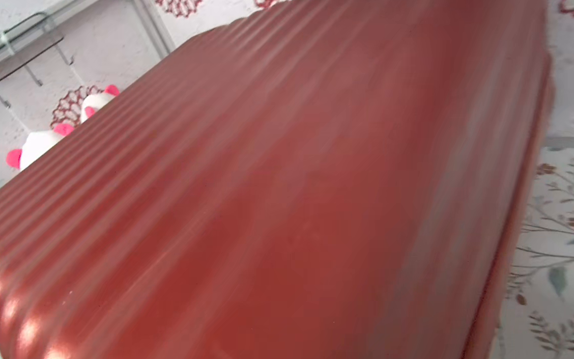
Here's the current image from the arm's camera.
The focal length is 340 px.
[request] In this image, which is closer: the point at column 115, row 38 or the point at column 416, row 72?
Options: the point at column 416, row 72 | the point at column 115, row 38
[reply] the point at column 416, row 72
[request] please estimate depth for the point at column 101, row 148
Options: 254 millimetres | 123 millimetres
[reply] 254 millimetres
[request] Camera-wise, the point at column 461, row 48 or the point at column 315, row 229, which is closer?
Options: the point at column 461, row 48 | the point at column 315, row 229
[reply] the point at column 315, row 229
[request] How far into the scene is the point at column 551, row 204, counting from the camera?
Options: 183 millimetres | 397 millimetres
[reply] 397 millimetres
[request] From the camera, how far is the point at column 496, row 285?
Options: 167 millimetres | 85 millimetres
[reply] 167 millimetres
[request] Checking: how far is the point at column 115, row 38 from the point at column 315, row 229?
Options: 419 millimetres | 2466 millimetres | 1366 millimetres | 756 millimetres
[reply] 756 millimetres
